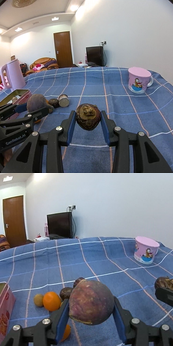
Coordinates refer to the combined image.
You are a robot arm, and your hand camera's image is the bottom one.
Which of the large round purple-brown fruit at [92, 294] and the blue checked cloth at [94, 263] is at the greater distance from the camera? Answer: The blue checked cloth.
Now find how far the small tan fruit at [38, 299] is from the blue checked cloth at [94, 263]. Answer: 218 mm.
Let me know the depth of the small tan fruit at [38, 299]. Answer: 181 mm.
how wide would u say the large round purple-brown fruit at [92, 294] is Answer: 46 mm.
